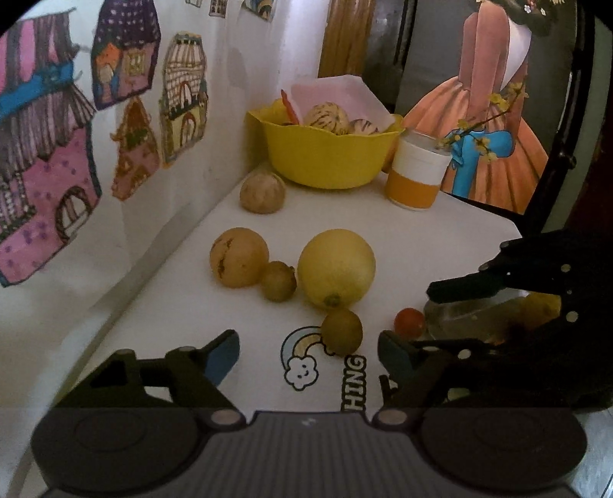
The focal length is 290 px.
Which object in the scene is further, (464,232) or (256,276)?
(464,232)

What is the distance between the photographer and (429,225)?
0.353m

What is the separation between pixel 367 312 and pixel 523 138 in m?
0.858

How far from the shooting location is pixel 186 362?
0.088m

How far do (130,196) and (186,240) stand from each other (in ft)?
0.355

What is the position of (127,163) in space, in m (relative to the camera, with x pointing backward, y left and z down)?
(-0.130, 0.102, -0.057)

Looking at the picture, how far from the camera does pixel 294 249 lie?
26.4cm

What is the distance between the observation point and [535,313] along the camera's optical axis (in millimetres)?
187

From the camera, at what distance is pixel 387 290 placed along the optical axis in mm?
237

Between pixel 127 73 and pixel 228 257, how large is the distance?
140 mm

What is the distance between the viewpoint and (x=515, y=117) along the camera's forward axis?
0.589 metres

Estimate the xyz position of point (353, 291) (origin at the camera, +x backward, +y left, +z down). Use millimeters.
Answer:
(-184, -29, 18)

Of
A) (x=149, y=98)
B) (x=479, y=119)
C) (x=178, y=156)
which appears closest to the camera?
(x=149, y=98)

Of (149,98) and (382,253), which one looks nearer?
(149,98)

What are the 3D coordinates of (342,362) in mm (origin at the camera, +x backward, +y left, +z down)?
(-173, -22, 63)

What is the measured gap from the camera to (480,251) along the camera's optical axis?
0.326m

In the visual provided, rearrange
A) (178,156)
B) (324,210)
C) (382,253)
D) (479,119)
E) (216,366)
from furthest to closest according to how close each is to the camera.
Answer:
(479,119) → (324,210) → (382,253) → (178,156) → (216,366)

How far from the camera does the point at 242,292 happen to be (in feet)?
0.686

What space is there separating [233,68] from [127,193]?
0.206 metres

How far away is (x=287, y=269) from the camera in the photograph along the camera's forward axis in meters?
0.201

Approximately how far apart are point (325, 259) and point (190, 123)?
15.3 centimetres

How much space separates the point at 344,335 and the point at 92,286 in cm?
15.1

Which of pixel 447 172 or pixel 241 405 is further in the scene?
pixel 447 172
